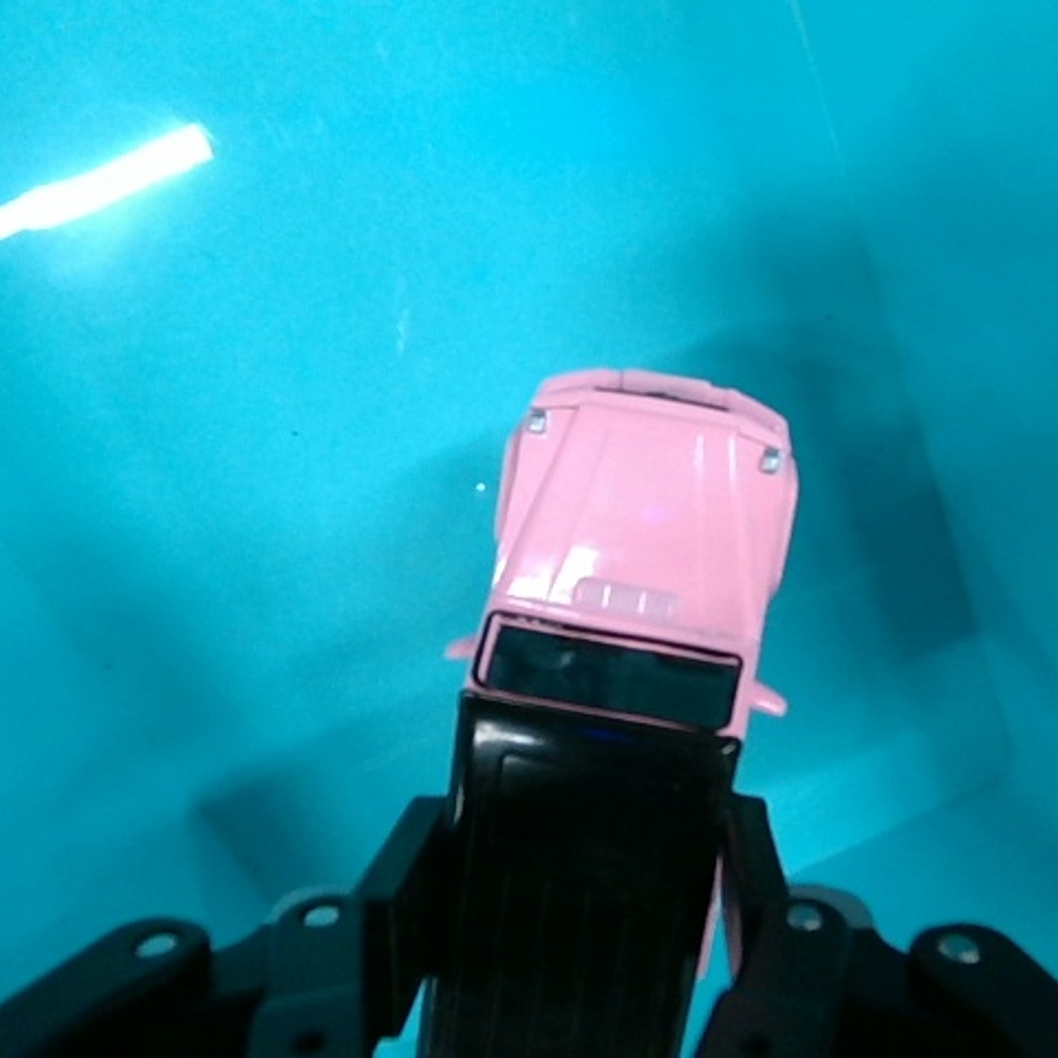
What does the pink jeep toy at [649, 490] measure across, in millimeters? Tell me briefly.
The pink jeep toy at [649, 490] is roughly 46 millimeters across.
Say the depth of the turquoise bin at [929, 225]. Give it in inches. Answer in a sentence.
The distance from the camera to the turquoise bin at [929, 225] is 7.0 inches.
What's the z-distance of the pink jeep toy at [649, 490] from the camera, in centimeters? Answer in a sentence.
The pink jeep toy at [649, 490] appears at a camera distance of 13.6 centimeters.
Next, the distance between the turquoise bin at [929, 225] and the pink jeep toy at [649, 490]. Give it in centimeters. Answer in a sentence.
The actual distance between the turquoise bin at [929, 225] and the pink jeep toy at [649, 490] is close to 9.2 centimeters.
